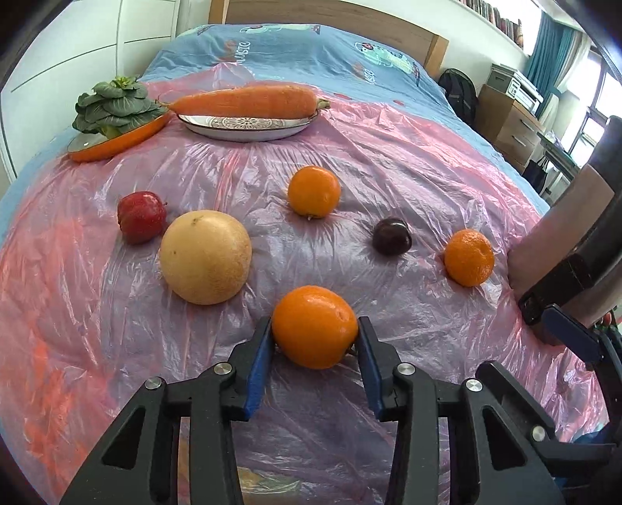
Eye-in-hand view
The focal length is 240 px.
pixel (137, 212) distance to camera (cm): 11.6
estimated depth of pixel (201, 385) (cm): 6.6
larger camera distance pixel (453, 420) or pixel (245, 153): pixel (245, 153)
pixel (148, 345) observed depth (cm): 9.2
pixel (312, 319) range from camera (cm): 9.8
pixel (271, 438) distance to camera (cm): 8.2
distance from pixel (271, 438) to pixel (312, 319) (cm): 5.8
